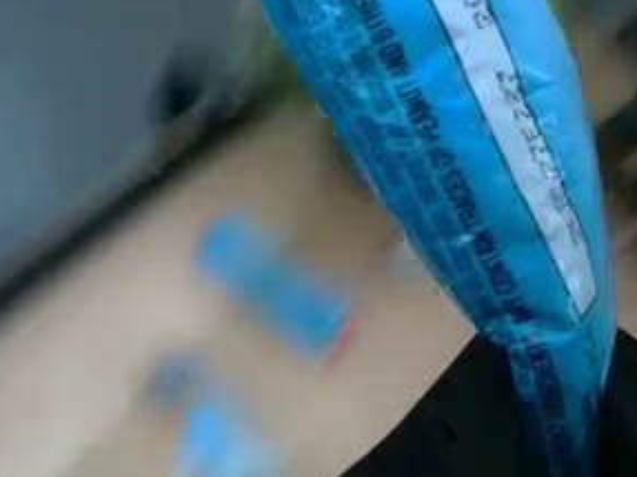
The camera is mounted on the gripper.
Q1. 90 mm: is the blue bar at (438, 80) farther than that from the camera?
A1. nope

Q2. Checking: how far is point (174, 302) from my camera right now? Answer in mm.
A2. The depth is 528 mm.

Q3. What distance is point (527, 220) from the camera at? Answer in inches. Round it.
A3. 3 in.

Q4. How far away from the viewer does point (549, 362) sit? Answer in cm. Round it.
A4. Its depth is about 8 cm.

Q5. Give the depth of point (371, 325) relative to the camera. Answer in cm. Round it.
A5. 54 cm.

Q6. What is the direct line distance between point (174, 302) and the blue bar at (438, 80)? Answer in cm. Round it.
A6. It's about 47 cm.

